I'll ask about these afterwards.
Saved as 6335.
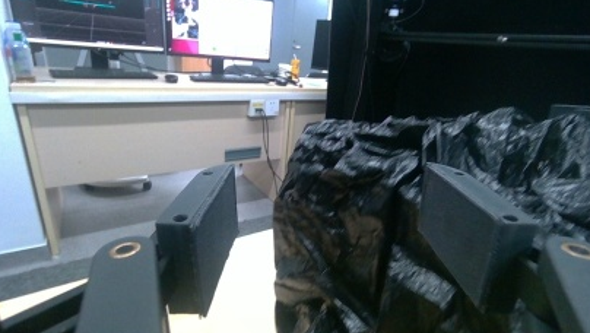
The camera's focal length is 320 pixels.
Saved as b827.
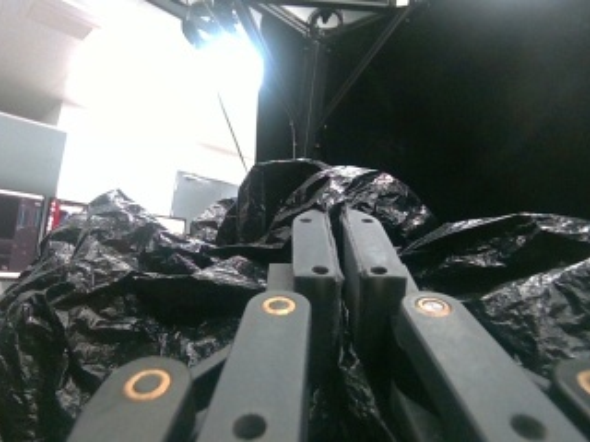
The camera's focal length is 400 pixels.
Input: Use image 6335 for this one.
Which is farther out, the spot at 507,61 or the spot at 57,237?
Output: the spot at 57,237
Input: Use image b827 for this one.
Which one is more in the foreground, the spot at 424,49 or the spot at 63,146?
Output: the spot at 424,49
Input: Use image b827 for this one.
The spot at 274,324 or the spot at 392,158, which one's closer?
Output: the spot at 274,324
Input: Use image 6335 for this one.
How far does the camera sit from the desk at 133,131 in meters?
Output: around 1.39 m
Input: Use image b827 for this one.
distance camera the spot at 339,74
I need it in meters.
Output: around 1.64 m
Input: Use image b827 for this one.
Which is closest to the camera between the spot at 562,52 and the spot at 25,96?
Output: the spot at 562,52
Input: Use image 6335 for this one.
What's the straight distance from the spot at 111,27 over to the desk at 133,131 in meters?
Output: around 0.56 m
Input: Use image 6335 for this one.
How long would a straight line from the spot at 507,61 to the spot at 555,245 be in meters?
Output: around 1.36 m
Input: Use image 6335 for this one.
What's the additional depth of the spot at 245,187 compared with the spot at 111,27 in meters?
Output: around 0.64 m
